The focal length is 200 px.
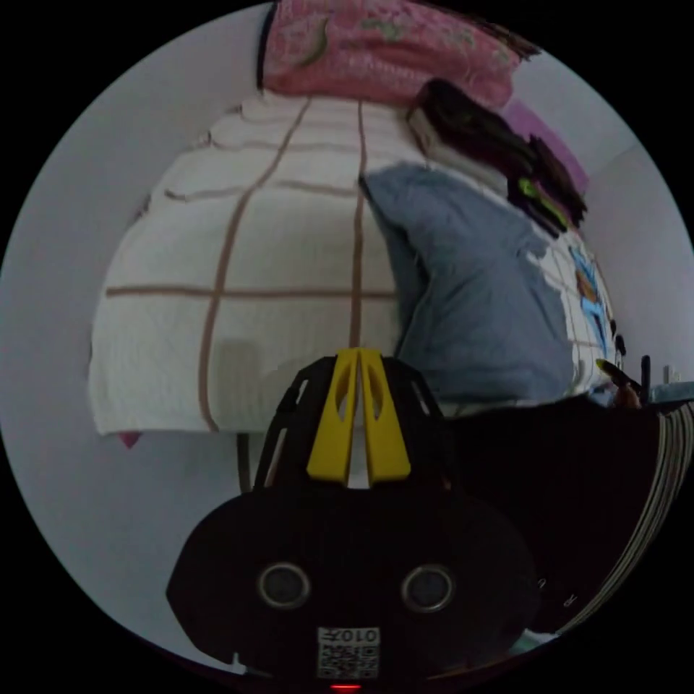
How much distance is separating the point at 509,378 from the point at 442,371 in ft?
0.599

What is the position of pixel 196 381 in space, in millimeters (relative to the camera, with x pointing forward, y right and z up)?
(256, -234, -39)

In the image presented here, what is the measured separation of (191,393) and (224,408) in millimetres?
60

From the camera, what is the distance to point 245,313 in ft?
0.926

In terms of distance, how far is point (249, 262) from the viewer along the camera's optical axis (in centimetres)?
28.6

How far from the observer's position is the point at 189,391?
0.828ft

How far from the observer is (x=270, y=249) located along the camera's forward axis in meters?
0.296

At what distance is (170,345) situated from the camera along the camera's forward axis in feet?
0.792

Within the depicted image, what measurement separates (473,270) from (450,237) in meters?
0.088

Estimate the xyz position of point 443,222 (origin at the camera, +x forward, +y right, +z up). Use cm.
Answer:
(37.3, 20.9, 29.9)

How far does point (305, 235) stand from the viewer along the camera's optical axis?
0.312m

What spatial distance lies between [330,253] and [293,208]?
4.75 inches

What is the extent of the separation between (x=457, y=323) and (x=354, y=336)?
0.627 feet

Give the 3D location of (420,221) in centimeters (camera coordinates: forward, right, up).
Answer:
(35.6, 14.5, 27.8)

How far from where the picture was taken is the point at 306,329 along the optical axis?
0.299 meters

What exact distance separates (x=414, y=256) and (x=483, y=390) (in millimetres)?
283

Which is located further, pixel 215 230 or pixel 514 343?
pixel 514 343

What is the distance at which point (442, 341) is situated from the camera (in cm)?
32.5

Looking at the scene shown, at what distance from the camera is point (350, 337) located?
309 mm
